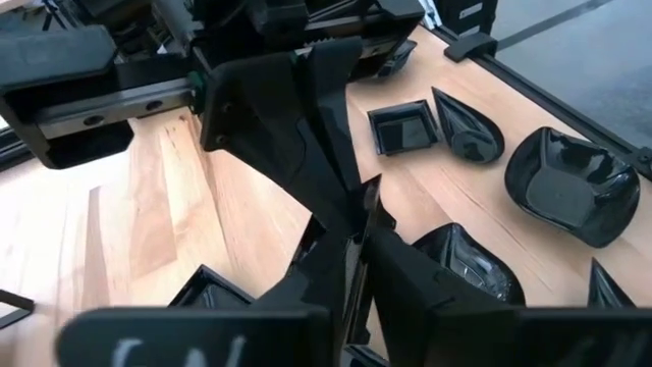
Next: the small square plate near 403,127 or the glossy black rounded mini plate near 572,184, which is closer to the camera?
the glossy black rounded mini plate

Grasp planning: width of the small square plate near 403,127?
approx. 0.061 meters

